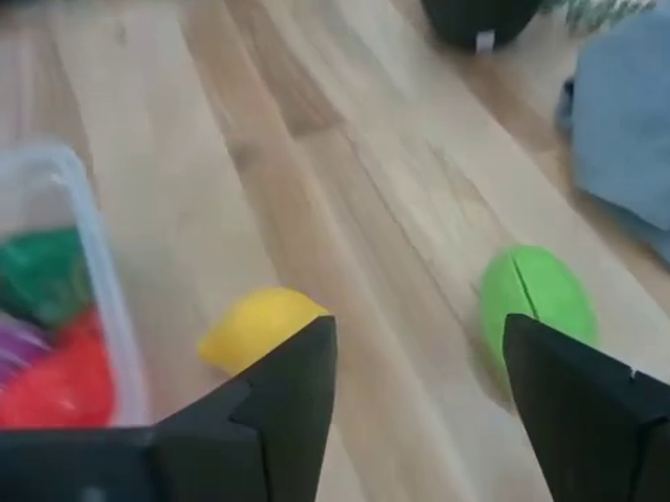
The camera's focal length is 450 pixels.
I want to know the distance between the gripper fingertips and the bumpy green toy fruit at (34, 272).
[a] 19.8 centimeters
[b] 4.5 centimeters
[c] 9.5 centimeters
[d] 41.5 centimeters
[a]
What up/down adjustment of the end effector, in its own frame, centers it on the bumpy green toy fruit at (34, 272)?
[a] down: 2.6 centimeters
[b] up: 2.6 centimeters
[a]
